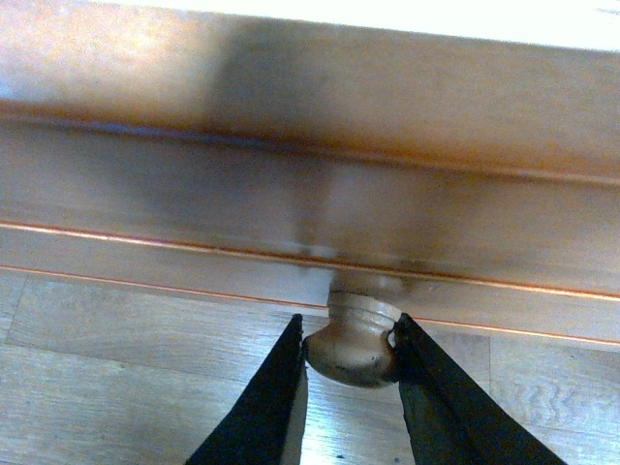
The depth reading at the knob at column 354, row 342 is 9 cm.
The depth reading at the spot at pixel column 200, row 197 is 6 cm.
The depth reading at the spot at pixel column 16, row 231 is 8 cm.
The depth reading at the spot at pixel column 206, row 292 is 12 cm.
